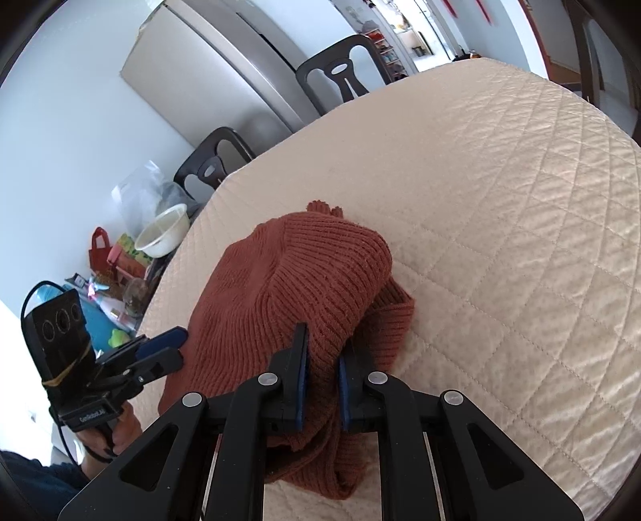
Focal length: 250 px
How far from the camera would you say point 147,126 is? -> 37.3 inches
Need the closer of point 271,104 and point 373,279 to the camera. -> point 373,279
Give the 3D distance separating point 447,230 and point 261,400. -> 5.8 inches
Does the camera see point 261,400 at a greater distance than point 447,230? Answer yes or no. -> no
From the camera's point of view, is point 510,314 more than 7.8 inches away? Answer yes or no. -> no
